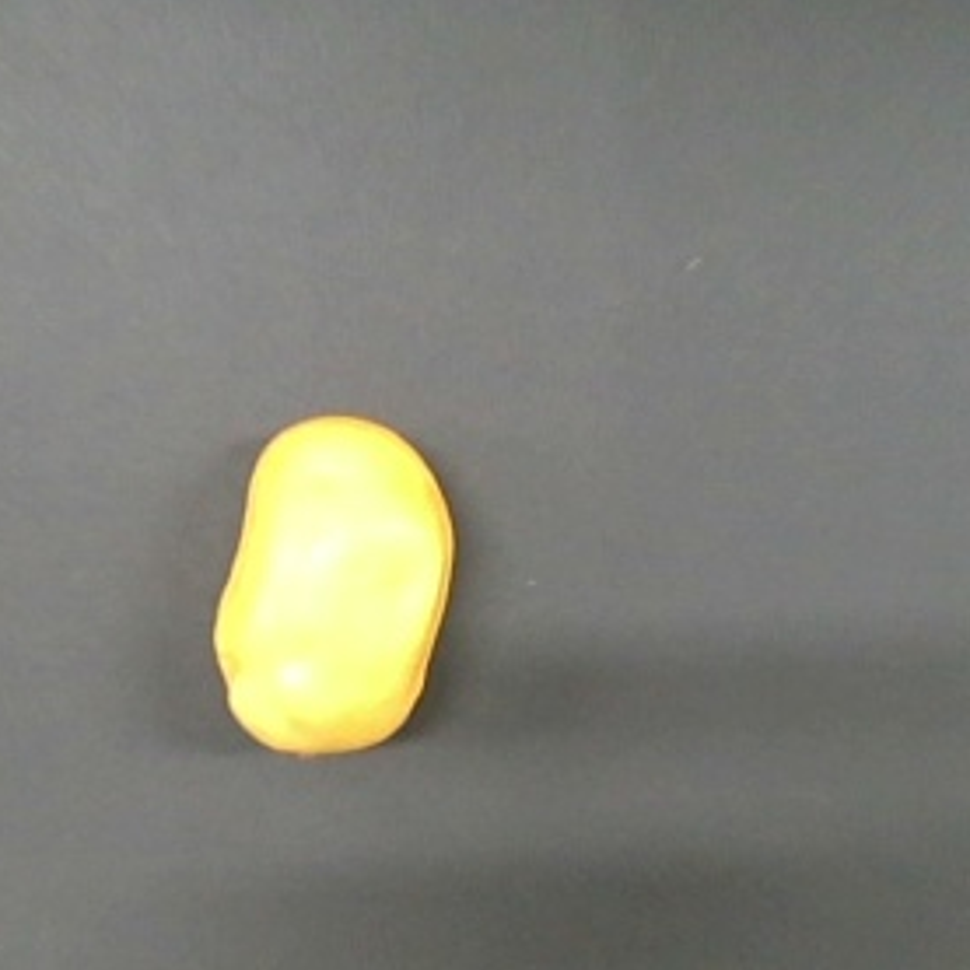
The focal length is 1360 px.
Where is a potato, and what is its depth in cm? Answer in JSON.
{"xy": [341, 590], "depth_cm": 36.0}
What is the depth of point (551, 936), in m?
0.425
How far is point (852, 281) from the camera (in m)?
0.390
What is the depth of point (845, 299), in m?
0.391
